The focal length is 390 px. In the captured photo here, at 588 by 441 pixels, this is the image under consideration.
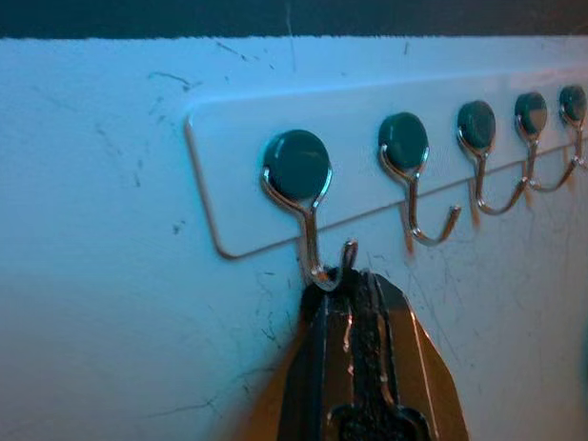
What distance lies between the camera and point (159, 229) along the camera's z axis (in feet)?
0.291

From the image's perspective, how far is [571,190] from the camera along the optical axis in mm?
202

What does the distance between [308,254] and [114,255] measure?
0.158 feet

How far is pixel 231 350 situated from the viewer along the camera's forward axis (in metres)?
0.099

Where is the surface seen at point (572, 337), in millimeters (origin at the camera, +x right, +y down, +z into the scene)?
(157, 66, 215)

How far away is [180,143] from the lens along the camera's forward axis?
0.293 ft

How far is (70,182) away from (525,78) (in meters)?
0.180

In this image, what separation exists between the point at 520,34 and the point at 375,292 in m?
0.148

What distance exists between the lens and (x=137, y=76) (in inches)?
3.33

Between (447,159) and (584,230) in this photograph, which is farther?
(584,230)

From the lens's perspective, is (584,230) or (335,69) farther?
(584,230)

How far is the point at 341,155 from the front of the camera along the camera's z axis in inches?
4.40

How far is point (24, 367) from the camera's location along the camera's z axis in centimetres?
7.7

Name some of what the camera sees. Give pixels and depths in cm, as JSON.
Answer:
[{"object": "white strip", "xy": [230, 175], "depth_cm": 9.5}]

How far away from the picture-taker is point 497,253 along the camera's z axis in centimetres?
16.7

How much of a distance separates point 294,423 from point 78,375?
4.8 cm

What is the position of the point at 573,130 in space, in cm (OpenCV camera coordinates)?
(14.1, -4.5, 19.2)

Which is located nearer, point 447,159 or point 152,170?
point 152,170
